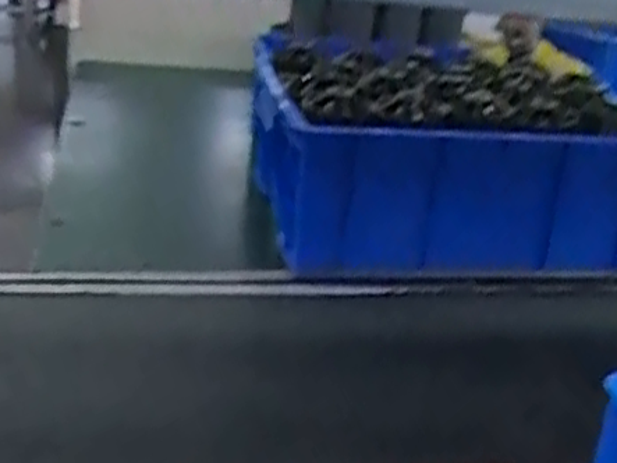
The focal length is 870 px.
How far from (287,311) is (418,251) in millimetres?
276

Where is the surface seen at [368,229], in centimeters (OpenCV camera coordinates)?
(7.9, -0.3, 113.8)

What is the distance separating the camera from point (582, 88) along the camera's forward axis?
1.267 m

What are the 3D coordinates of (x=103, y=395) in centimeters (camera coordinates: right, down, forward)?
(-19.0, 15.2, 81.7)

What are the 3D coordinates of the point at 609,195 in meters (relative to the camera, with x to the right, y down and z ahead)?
(0.385, -0.046, 1.099)

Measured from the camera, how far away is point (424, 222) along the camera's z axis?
113.4 cm

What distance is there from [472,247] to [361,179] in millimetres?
181

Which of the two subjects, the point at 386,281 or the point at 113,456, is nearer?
the point at 113,456

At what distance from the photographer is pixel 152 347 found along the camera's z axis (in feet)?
2.791

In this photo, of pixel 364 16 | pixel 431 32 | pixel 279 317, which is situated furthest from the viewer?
pixel 431 32

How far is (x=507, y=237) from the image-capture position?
1.123m

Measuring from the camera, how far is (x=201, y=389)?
88.2cm

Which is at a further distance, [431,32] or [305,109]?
[431,32]

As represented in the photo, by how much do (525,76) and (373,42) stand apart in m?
0.678

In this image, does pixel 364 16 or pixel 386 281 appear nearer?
pixel 386 281

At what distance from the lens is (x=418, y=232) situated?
1.141 metres

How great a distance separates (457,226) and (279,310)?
307 mm

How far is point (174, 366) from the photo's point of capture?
0.859 meters

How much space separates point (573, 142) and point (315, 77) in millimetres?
350

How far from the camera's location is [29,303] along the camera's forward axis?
0.968 metres

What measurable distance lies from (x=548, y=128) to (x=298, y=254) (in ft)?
1.159

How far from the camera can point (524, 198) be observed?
3.596 ft

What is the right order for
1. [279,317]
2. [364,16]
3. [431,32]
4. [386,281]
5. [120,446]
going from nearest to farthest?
[120,446]
[279,317]
[386,281]
[364,16]
[431,32]
